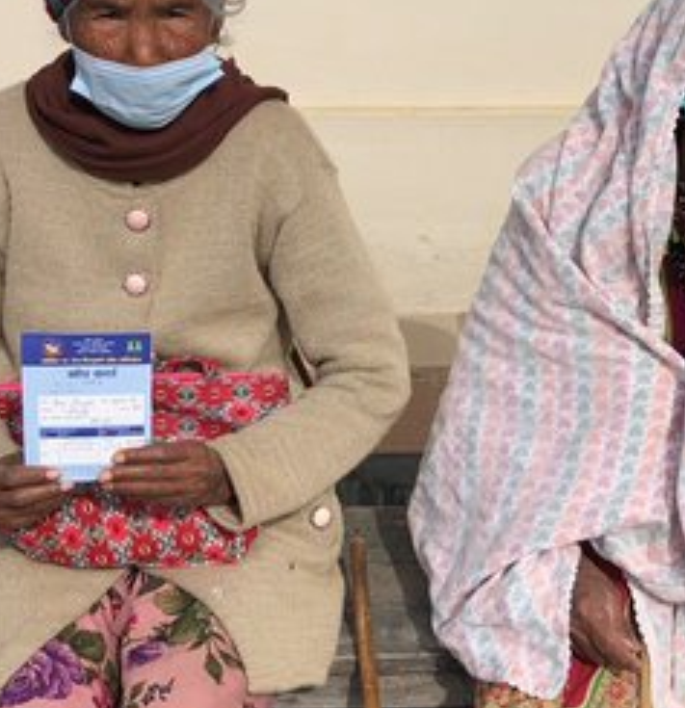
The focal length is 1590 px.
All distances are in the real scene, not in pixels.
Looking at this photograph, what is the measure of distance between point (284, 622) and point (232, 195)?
65cm

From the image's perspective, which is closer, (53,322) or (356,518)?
(53,322)

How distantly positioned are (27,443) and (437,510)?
0.69 m

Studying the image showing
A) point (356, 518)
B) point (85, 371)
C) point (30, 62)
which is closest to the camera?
point (85, 371)

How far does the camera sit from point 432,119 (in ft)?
15.2

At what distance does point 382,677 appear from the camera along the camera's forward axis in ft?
8.58

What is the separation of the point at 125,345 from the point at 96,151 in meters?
0.39

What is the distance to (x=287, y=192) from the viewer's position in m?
2.45

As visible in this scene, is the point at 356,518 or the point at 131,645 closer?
the point at 131,645

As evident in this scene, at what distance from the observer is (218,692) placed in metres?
2.29

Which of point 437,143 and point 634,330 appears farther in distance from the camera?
point 437,143

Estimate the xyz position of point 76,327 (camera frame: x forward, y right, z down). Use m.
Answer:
(2.45, -0.41, -0.04)

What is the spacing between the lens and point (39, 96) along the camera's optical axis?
244 cm

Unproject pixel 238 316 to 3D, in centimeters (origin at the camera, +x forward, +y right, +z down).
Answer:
(250, -16, -6)

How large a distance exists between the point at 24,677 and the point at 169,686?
0.21 m

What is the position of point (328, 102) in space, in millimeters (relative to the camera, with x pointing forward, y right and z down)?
(4618, -42, -731)

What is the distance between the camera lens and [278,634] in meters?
2.39

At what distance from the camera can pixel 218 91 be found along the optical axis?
2440 millimetres

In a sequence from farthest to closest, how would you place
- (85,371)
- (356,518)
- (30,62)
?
(30,62) > (356,518) > (85,371)

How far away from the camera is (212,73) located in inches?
93.6

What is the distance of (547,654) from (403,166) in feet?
8.27

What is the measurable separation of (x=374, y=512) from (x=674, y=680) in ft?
2.89

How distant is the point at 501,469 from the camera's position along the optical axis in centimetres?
244
